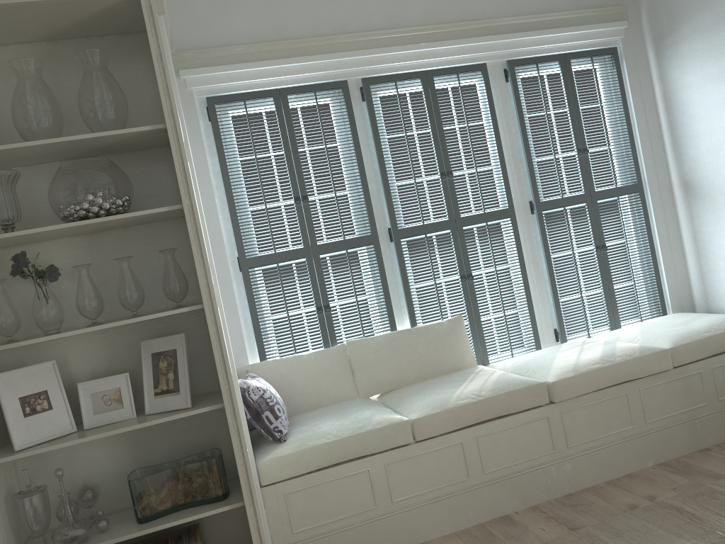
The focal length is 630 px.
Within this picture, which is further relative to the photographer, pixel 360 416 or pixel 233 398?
pixel 360 416

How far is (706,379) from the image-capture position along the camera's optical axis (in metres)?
3.60

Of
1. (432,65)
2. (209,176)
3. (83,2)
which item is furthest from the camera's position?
(432,65)

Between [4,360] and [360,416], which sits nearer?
[4,360]

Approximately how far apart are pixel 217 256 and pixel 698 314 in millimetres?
3097

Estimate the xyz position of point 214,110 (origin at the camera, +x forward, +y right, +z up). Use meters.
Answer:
(3.66, -0.86, 0.94)

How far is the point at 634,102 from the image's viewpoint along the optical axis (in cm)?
443

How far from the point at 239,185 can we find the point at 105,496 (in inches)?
72.7

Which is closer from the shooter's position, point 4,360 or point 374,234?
point 4,360

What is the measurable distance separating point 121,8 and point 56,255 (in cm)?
106

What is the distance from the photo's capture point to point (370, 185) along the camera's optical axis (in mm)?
3949

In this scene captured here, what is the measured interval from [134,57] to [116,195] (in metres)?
0.72

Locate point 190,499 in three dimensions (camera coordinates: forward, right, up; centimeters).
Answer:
(259, -71, -93)

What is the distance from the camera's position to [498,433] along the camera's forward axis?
128 inches

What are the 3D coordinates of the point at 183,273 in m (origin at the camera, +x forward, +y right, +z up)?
(2.67, -0.76, -0.01)

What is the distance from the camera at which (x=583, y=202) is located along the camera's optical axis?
14.0 feet

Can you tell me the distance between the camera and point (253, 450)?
126 inches

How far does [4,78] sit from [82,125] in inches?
14.0

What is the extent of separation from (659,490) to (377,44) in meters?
3.00

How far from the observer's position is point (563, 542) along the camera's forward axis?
9.36 ft

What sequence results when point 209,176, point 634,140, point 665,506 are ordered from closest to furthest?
point 665,506
point 209,176
point 634,140

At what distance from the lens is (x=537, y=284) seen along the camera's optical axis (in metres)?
4.23

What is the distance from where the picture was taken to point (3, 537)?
2285 millimetres
